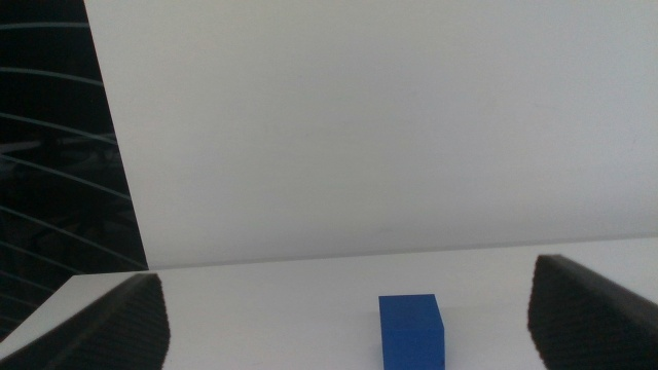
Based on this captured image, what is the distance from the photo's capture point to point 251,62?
55.3cm

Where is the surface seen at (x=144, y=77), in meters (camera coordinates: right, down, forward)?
(-0.220, -0.129, 0.559)

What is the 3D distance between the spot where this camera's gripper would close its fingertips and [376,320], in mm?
356

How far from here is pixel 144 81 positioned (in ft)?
1.839

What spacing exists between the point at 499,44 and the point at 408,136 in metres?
0.147

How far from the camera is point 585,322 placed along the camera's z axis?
9.6 centimetres

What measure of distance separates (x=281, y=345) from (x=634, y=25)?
1.735 ft

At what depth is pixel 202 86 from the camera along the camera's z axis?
56.3 centimetres

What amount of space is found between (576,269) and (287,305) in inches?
16.50

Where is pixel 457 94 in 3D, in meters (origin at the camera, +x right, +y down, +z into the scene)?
(0.155, -0.110, 0.565)

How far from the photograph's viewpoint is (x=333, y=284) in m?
0.529

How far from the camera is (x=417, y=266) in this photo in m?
0.550

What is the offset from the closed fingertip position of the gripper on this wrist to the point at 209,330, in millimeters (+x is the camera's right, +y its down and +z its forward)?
(-123, 114, 348)

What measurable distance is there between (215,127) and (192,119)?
1.14 inches

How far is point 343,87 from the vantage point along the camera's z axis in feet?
1.846

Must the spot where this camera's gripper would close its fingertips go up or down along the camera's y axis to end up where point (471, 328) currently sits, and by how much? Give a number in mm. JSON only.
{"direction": "down", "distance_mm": 102}

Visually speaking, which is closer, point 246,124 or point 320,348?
point 320,348

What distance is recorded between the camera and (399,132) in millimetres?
581

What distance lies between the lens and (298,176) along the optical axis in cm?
60.1

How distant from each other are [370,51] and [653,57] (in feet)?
1.092

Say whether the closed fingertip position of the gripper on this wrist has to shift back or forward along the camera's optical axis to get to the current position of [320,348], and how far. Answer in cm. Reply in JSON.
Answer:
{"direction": "forward", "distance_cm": 30.7}

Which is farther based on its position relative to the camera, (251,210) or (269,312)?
(251,210)

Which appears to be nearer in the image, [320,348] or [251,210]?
[320,348]

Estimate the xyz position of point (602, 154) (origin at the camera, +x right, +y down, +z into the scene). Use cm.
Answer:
(34.5, -3.9, 58.9)

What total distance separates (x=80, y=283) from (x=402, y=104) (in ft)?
1.486
